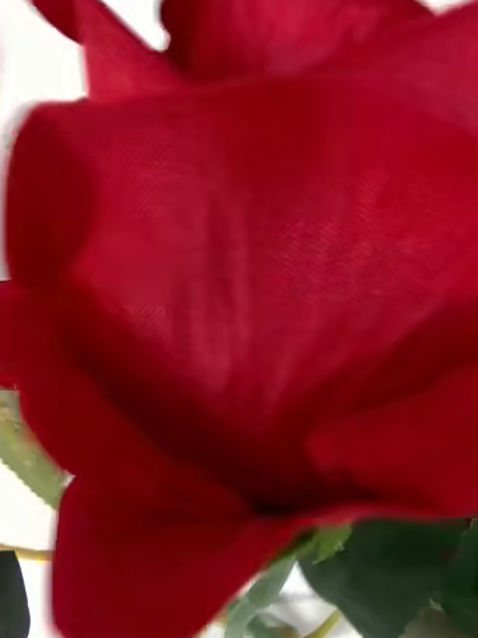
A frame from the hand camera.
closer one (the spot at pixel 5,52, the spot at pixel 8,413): The spot at pixel 5,52
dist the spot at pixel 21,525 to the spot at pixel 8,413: 51 millimeters
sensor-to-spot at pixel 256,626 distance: 151 millimeters
